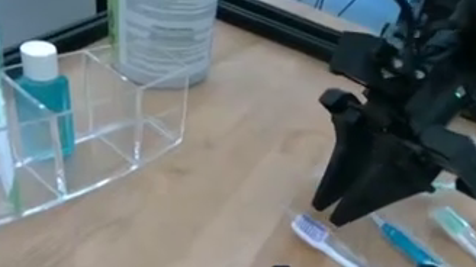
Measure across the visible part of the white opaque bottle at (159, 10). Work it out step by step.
True size ≈ 10.1 cm
Edge pixels: (109, 10), (215, 10)
Apparent size = 215 − 109 = 106 px
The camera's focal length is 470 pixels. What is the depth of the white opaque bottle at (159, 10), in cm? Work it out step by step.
Depth = focal length × true size / apparent size = 470 × 10.1 / 106 = 44.8 cm
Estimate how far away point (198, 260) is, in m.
0.34
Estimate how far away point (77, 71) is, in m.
0.48
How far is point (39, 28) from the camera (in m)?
2.19
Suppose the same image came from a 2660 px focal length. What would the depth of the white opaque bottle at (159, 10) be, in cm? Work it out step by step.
Depth = focal length × true size / apparent size = 2660 × 10.1 / 106 = 253.5 cm
